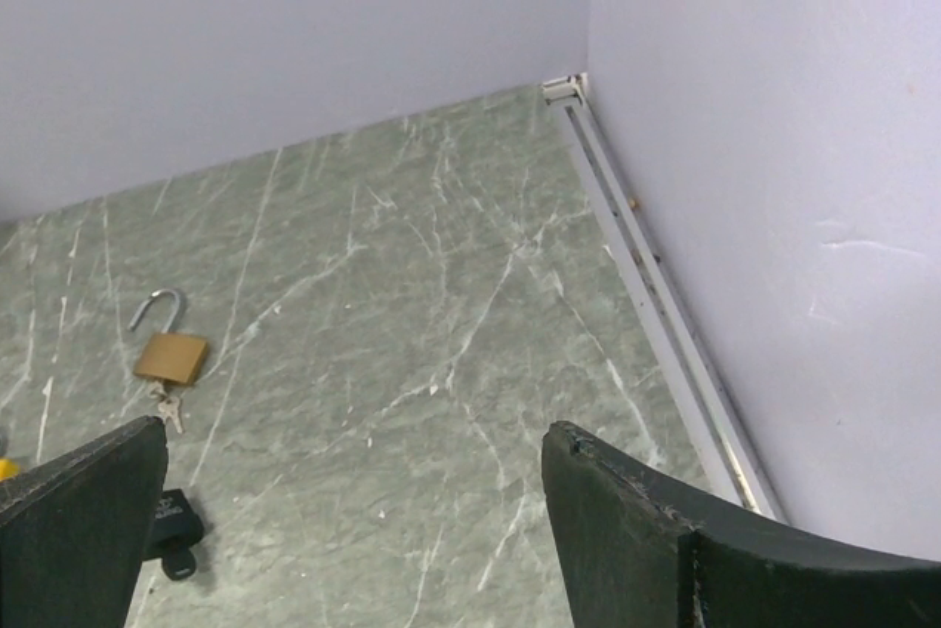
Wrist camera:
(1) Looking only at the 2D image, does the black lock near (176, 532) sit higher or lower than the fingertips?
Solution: lower
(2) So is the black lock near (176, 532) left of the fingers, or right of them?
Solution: left
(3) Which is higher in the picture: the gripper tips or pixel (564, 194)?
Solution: pixel (564, 194)
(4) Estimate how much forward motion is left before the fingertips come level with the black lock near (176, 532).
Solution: ~14.8 centimeters
